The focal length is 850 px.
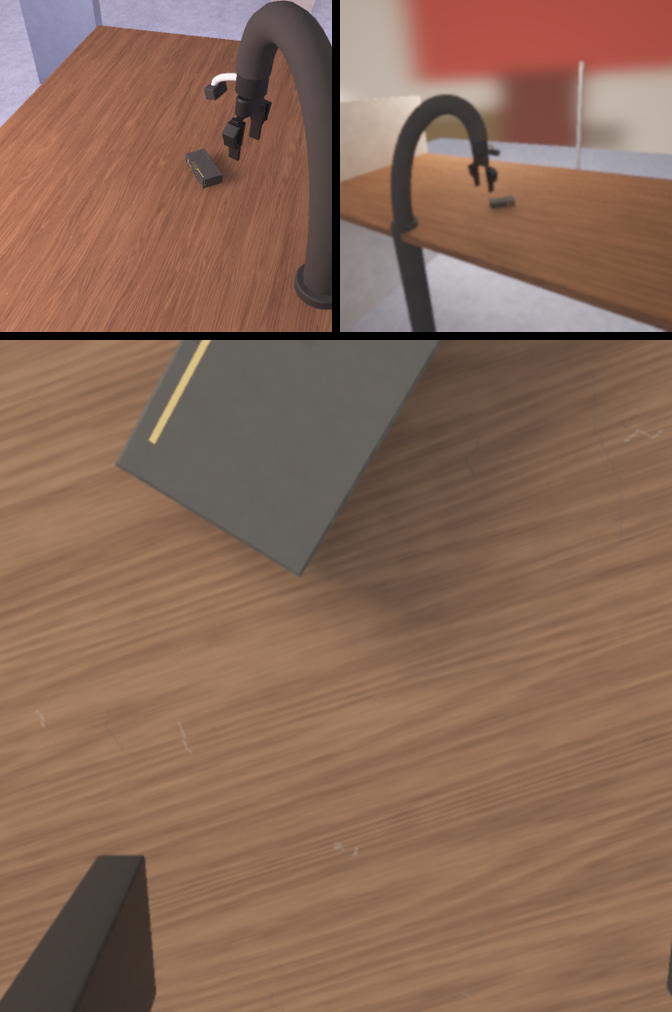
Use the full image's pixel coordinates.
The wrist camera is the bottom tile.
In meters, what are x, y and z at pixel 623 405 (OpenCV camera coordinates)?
(0.067, -0.063, 0.197)

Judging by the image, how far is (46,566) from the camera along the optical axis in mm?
207

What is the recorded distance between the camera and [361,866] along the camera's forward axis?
22.5 centimetres

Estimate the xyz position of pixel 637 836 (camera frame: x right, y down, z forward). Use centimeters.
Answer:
(7.9, 4.2, 22.2)

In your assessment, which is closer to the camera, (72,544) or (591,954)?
(72,544)

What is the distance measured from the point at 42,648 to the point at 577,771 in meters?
0.139

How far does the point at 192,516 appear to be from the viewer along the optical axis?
204 mm

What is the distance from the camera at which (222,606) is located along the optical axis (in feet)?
0.686

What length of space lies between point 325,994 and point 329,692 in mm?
86

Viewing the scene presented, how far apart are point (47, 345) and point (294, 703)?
10.2 centimetres

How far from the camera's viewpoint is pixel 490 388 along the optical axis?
197mm

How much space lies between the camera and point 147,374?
0.197 meters

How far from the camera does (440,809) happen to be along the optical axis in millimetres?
221

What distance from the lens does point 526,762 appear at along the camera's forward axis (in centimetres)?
21.8

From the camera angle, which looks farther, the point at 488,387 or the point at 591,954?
the point at 591,954

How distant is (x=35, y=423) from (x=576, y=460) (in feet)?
0.417
